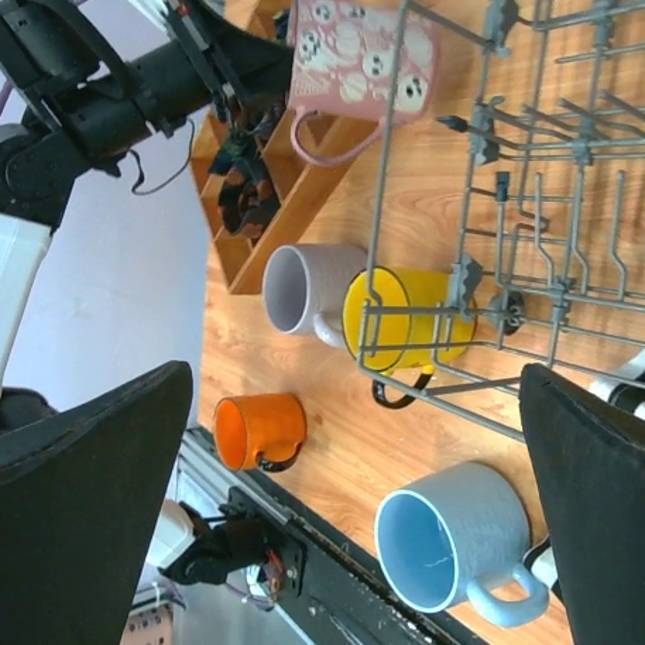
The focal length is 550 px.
Hey, is the handle @ x=508, y=614 within 500 mm of your fingertips right now? Write 1 for yes and 0 for no.
Answer:
1
With 100 mm more along my pointing direction, would I still be short of the rack @ x=642, y=209? Write 1 for yes and 0 for no.
Answer:
1
Looking down the gripper's axis, how far ahead of the tips is the cup @ x=452, y=532? Answer in mm.
Answer:
48 mm.
Should the end effector go left or right so it's aligned with the rack @ x=642, y=209?
Answer:
Right.
To get my fingers lined up with the cup @ x=452, y=532, which way and how far do I move sideways? Answer in mm.
Answer:
Right 61 mm.
